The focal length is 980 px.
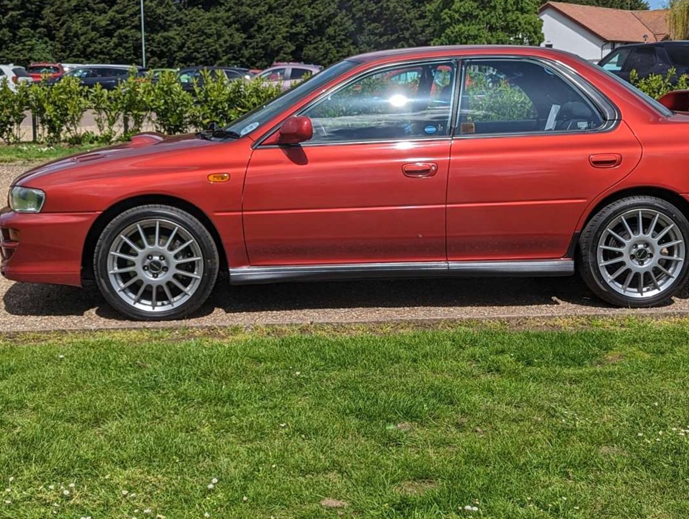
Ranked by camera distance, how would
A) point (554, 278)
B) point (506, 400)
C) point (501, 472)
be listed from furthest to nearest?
1. point (554, 278)
2. point (506, 400)
3. point (501, 472)

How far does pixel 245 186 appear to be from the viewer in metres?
6.12

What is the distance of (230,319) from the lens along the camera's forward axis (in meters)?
6.35

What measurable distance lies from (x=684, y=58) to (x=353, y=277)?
1475 centimetres

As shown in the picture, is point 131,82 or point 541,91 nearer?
point 541,91

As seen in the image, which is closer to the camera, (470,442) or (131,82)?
(470,442)

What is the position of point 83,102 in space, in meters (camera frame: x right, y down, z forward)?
(-4.21, -2.53, 16.10)

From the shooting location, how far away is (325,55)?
2833 inches

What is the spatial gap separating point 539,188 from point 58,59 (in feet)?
193

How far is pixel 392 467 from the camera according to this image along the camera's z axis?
390cm

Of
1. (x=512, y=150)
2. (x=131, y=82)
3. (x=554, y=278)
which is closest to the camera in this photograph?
(x=512, y=150)

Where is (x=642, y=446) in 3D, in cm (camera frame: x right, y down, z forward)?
(124, 78, 404)

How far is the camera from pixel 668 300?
6.47 m

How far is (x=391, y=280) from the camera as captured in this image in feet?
23.2

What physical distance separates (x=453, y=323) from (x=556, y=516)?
2634 millimetres

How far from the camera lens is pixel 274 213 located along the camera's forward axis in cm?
614

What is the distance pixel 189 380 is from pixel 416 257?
1903 mm

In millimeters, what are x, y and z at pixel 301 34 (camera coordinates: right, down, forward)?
(-3027, -16017, 70606)

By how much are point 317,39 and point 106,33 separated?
50.7ft

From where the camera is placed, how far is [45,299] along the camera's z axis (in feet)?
22.9

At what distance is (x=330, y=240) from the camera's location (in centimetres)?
620

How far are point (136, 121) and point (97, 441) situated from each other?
1232 cm

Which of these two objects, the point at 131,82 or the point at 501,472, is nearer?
the point at 501,472
